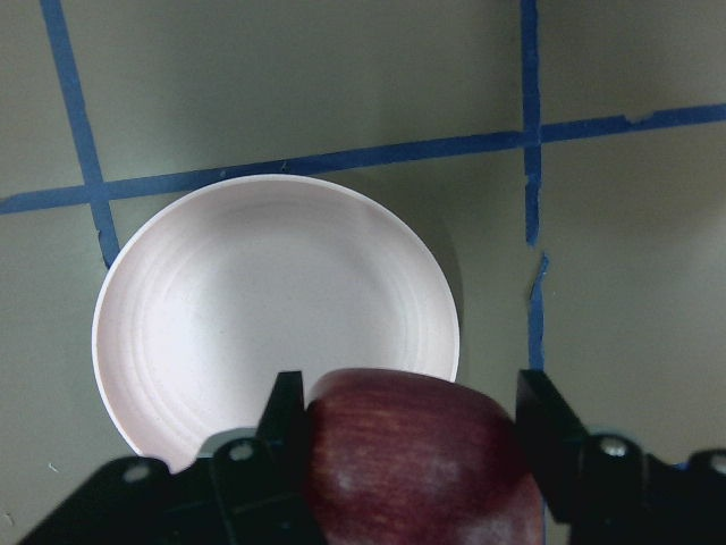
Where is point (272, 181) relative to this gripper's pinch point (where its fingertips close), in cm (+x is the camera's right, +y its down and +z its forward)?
(-6.2, -8.4, 11.2)

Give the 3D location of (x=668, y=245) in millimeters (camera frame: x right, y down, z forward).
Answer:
(181, -15, 323)

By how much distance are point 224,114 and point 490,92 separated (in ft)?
0.472

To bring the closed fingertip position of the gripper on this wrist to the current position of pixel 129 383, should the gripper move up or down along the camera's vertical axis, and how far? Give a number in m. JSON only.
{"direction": "down", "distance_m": 0.025}

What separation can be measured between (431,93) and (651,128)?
0.129m

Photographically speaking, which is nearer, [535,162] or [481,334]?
[535,162]

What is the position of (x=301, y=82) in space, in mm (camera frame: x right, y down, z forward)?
(-37, -99, 280)

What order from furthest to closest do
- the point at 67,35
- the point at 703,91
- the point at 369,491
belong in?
the point at 703,91 > the point at 67,35 > the point at 369,491

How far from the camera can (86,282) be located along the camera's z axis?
0.980 ft

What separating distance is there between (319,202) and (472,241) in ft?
0.305

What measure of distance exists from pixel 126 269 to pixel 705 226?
1.099 feet

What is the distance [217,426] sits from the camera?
32.2 centimetres

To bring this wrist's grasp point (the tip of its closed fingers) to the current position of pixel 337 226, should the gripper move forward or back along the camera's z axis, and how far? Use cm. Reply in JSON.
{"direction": "forward", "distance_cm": 13.6}

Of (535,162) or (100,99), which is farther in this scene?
(535,162)

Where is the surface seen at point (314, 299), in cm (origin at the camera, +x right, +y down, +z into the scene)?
(-3.3, 1.7, 30.9)

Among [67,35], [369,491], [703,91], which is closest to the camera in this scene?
[369,491]

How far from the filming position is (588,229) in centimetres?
31.6

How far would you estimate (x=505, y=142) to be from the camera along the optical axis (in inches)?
11.71

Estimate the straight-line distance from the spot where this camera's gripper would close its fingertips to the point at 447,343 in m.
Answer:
0.146

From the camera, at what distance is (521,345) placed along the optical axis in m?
0.332

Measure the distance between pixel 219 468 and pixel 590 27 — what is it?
289 mm

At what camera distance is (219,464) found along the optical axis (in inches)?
4.03

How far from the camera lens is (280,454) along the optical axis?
0.119m

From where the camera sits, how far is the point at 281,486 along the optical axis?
9.4 centimetres

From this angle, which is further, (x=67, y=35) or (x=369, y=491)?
(x=67, y=35)

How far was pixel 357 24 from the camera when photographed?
0.902ft
